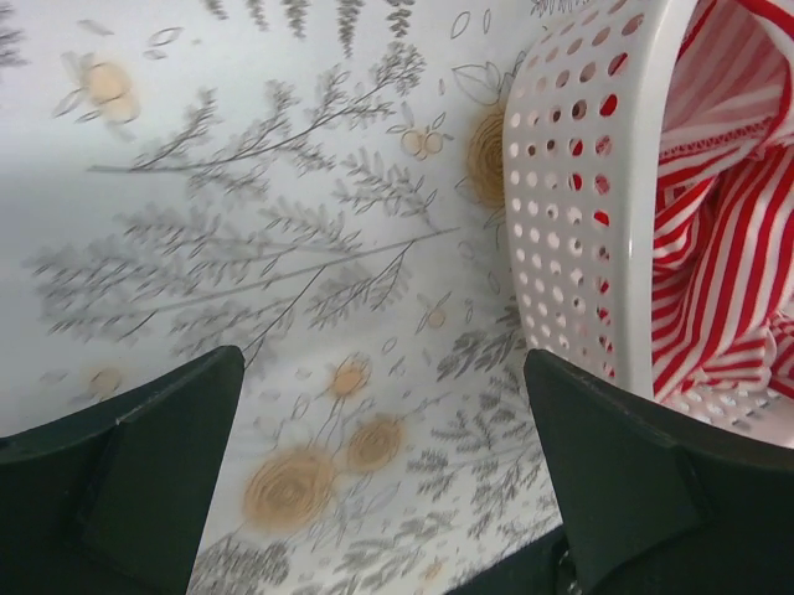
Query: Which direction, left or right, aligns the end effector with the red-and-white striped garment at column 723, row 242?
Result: right
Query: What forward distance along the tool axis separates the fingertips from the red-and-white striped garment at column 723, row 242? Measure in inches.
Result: approx. 3.4 inches
